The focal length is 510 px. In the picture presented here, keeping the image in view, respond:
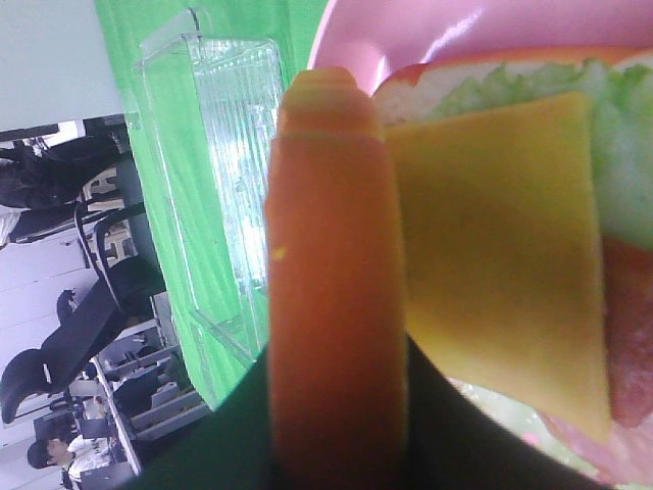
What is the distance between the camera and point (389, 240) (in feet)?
0.230

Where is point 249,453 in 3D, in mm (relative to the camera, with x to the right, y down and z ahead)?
(-10, 30, 69)

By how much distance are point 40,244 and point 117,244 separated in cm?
251.9

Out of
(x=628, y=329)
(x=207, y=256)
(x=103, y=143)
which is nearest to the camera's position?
(x=628, y=329)

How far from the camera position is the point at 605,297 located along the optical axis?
0.115 meters

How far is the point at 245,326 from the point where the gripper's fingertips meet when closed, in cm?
23.1

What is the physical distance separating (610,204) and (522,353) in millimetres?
45

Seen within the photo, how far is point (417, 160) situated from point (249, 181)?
214mm

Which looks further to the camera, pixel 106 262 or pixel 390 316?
pixel 106 262

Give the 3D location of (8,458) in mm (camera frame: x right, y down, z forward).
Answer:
(-2279, 1666, 3679)

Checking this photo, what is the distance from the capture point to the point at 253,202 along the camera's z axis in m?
0.354

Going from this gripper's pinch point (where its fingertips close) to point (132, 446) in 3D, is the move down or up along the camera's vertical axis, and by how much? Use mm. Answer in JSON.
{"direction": "down", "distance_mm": 1159}

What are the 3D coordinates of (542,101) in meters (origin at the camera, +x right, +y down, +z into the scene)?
(0.050, -0.029, 0.120)

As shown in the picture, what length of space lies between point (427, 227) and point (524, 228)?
0.104 ft

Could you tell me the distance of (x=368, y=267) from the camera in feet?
0.227

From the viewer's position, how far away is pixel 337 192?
0.070 meters

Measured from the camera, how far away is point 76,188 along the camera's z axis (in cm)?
353.0

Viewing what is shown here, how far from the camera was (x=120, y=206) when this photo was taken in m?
2.934

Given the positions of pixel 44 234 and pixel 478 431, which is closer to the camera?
pixel 478 431

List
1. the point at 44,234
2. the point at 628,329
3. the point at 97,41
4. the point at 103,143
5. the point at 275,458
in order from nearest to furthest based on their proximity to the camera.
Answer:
the point at 275,458 → the point at 628,329 → the point at 97,41 → the point at 103,143 → the point at 44,234

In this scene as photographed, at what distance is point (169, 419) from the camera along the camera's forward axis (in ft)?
11.067

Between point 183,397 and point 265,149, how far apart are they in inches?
139.67

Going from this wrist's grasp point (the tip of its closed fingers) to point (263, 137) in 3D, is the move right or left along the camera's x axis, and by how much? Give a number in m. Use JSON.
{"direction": "left", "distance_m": 0.039}

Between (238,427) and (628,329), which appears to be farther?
(628,329)

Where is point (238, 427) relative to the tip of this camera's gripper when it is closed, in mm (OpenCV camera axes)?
(-13, -2, -45)

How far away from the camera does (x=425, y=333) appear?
0.163 m

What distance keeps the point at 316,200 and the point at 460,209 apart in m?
0.082
